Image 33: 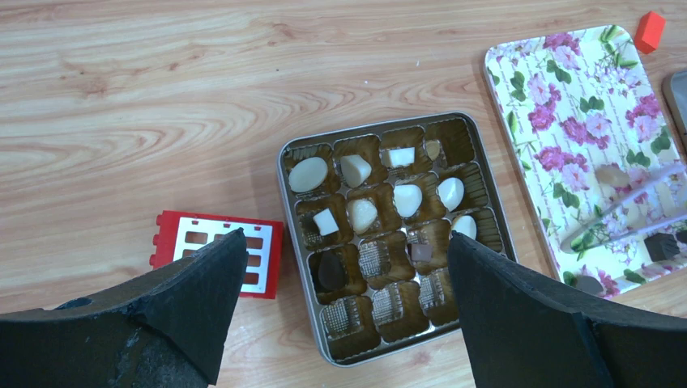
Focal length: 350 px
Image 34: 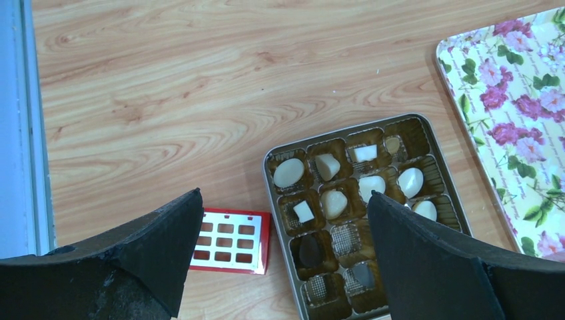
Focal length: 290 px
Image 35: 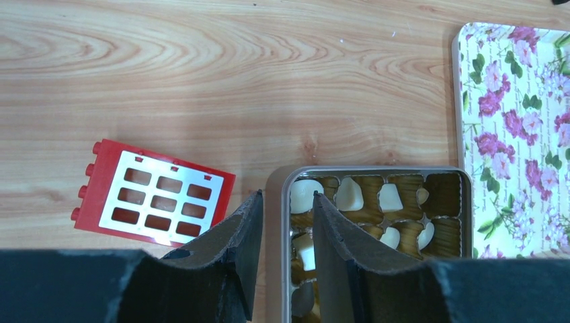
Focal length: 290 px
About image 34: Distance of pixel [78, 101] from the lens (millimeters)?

359

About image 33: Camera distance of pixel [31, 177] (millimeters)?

291

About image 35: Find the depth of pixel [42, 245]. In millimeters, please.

214

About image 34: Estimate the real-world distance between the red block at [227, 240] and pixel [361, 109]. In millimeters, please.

224

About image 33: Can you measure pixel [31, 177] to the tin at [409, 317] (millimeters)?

342

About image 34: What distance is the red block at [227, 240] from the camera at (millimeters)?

298

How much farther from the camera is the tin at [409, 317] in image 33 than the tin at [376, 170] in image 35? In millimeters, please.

71

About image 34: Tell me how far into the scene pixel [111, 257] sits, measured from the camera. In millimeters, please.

71

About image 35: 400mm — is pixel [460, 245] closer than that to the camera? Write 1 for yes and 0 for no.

1

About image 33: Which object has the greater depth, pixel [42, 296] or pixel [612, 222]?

pixel [612, 222]

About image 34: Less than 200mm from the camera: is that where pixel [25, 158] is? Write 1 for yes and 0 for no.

0

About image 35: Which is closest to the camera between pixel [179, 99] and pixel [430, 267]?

pixel [430, 267]

